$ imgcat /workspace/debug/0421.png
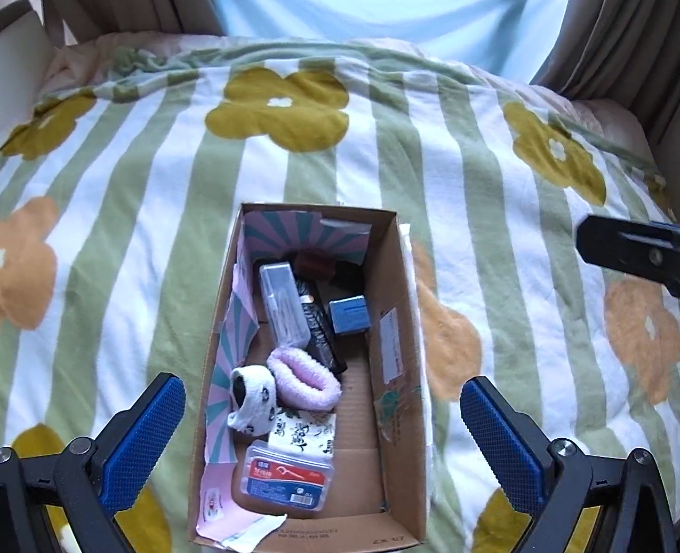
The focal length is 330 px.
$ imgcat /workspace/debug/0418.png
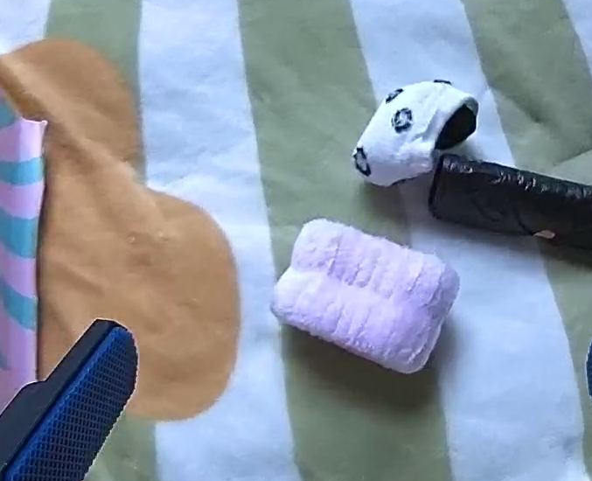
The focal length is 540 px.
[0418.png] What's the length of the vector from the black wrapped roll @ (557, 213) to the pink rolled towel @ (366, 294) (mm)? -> approx. 101 mm
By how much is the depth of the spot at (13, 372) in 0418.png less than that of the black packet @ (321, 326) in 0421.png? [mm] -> 89 mm
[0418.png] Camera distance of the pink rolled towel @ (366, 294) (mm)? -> approx. 205 mm
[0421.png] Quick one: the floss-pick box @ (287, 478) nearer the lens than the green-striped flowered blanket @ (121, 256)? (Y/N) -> Y
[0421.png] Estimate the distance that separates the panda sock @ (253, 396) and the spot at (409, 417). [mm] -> approx. 122 mm
